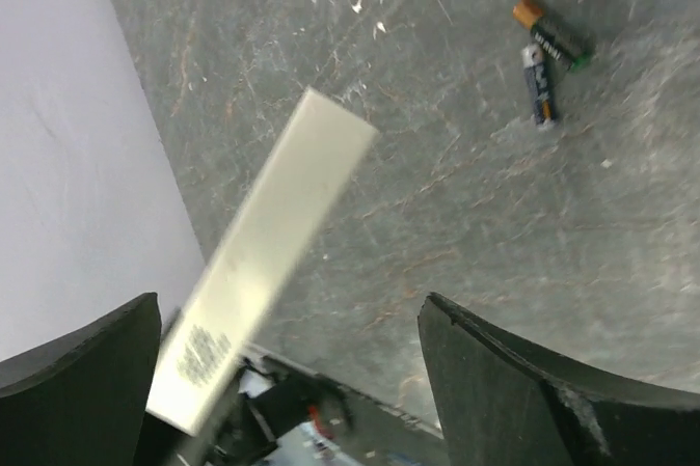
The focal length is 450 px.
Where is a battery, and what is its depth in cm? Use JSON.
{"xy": [534, 56], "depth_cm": 21.7}
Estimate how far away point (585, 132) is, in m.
0.215
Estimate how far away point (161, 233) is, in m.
0.812
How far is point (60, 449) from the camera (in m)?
0.085
